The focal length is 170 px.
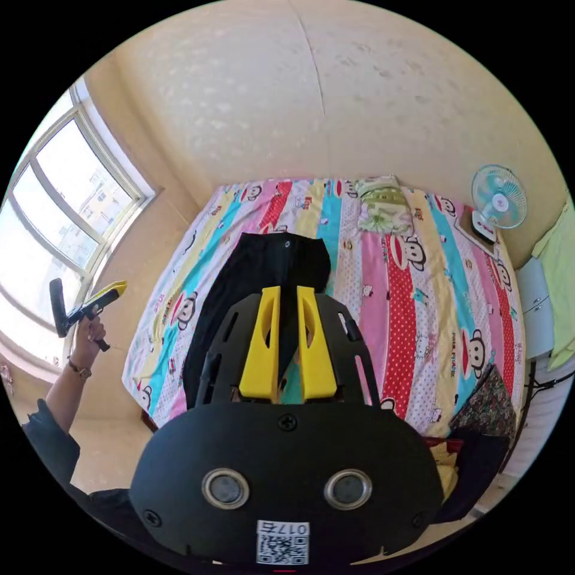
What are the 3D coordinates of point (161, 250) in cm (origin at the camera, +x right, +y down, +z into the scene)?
(-121.0, -41.5, 130.6)

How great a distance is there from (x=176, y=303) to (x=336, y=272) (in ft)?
2.90

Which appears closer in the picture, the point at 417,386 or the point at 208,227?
the point at 417,386

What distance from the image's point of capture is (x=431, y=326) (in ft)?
1.67

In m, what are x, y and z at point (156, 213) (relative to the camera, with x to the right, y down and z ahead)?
(-1.206, -0.741, 1.153)

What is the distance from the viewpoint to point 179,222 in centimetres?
141.7

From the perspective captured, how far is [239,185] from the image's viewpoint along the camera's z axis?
1.22m

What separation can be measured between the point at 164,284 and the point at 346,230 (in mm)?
1166

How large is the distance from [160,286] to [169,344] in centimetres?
44.6

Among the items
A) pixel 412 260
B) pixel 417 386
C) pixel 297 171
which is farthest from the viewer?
pixel 297 171

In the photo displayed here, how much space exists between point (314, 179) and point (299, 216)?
407 mm

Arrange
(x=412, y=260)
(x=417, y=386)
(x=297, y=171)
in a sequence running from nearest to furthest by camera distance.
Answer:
(x=417, y=386)
(x=412, y=260)
(x=297, y=171)

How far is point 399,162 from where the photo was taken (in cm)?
71.2

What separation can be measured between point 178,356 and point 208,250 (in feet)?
2.05

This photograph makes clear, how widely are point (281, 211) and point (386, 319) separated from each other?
2.708 ft

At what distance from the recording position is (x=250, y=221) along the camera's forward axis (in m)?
0.97

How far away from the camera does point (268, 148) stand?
0.91m

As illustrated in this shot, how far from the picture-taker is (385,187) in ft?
2.53

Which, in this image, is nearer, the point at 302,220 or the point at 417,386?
the point at 417,386

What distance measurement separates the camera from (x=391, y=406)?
0.43 m

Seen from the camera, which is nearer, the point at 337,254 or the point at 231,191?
the point at 337,254

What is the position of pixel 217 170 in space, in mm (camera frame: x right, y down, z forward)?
(-602, -1067, 1139)

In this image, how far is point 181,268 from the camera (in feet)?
3.12
